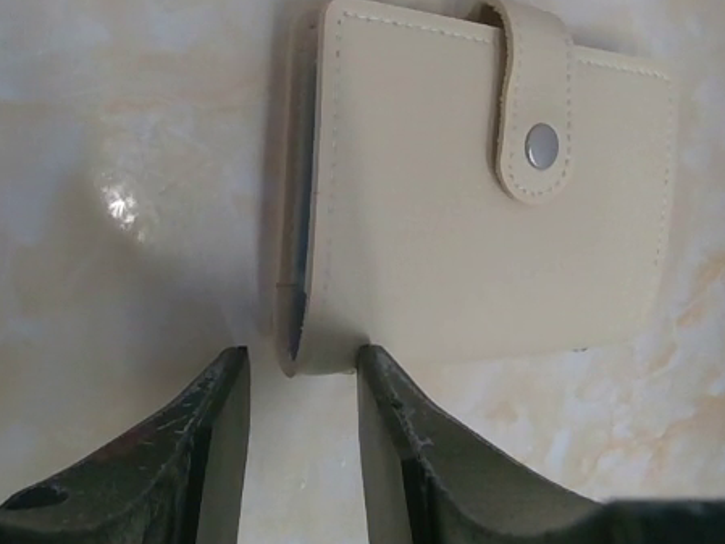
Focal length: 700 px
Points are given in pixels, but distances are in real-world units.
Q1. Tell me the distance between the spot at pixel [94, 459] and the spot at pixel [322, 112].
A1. 8.6 centimetres

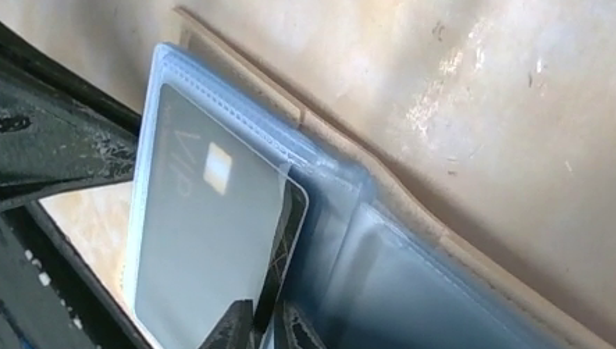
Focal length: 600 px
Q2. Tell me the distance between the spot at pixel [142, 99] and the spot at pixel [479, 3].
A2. 11.5 centimetres

